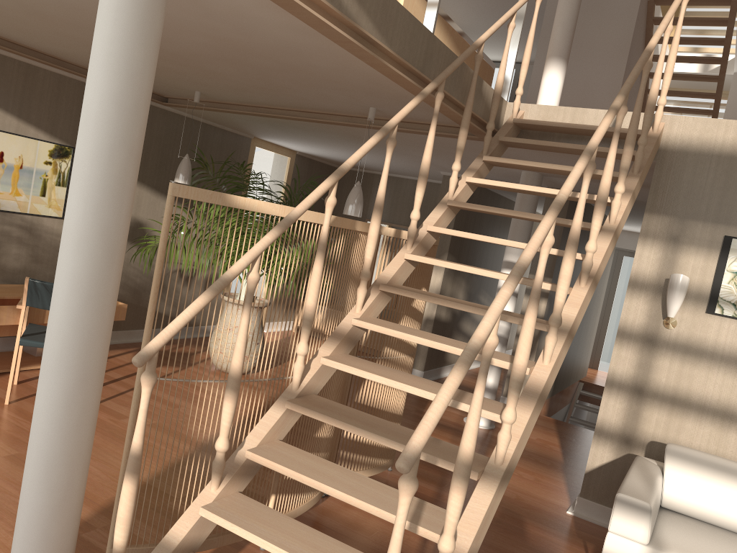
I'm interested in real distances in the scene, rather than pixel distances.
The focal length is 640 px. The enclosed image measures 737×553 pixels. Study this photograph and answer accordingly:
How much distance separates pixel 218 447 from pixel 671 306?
292cm

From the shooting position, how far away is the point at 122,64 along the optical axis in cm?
200

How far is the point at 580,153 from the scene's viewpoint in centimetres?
407

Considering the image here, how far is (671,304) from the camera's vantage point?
3937mm

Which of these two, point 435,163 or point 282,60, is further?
point 435,163

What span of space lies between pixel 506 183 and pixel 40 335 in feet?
10.9

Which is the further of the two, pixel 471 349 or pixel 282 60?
pixel 282 60

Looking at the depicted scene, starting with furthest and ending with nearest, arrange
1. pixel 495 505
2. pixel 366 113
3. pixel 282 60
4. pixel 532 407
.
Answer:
1. pixel 366 113
2. pixel 282 60
3. pixel 532 407
4. pixel 495 505

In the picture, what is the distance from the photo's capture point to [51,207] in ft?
18.0

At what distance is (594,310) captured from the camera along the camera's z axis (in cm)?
936

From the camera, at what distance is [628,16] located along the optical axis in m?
7.66

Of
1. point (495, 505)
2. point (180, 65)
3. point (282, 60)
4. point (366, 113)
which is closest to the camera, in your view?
point (495, 505)

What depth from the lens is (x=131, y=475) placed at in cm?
202

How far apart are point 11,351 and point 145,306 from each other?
1.50m

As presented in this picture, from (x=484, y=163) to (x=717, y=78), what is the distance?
19.9 feet

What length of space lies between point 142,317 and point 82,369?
15.6ft

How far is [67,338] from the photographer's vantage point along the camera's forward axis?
2057 mm

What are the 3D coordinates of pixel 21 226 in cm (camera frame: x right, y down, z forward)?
(-288, -42, 530)

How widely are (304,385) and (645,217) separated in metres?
2.64

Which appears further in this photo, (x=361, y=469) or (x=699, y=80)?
(x=699, y=80)

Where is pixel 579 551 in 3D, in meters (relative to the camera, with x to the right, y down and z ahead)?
(1.24, 1.61, 3.75)

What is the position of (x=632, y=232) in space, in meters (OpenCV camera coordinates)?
(4.41, -0.74, 10.65)

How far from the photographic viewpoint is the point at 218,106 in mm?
5869
